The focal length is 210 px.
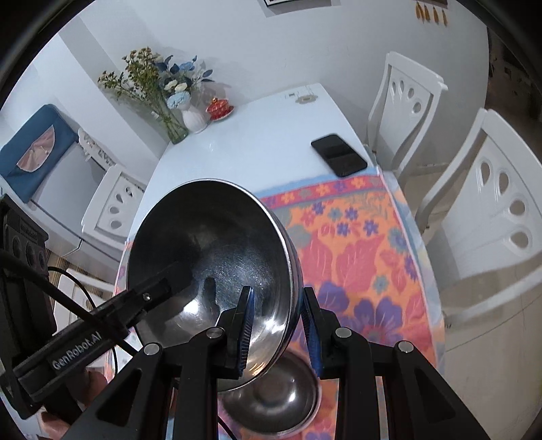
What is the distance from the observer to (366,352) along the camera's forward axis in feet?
0.202

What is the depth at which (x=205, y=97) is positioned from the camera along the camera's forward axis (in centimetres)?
75.9

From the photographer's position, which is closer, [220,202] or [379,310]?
[220,202]

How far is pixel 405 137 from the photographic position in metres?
0.519

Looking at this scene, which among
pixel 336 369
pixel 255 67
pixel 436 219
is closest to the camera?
pixel 336 369

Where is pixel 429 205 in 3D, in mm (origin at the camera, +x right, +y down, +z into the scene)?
(467, -104, 492)

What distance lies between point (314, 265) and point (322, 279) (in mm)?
28

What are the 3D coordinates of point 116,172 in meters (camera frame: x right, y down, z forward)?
(-0.679, -0.295, 0.686)

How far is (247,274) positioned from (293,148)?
1.522 feet

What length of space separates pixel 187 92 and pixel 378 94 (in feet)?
2.517

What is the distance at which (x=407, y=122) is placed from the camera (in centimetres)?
48.6

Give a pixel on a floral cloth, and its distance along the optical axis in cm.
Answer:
(369, 257), 30.9 cm

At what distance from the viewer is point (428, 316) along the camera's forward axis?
230 mm

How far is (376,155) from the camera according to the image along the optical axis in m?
0.783

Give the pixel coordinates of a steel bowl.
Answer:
(281, 403)

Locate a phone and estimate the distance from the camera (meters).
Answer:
(339, 155), 0.435 meters

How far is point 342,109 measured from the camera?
0.826m

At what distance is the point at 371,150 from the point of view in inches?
32.61

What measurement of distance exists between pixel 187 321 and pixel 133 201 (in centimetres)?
84.3

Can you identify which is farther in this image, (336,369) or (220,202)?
(220,202)

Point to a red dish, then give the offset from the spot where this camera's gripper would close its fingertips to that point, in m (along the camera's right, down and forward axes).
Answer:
(219, 107), offset (-0.223, -0.591, 0.599)
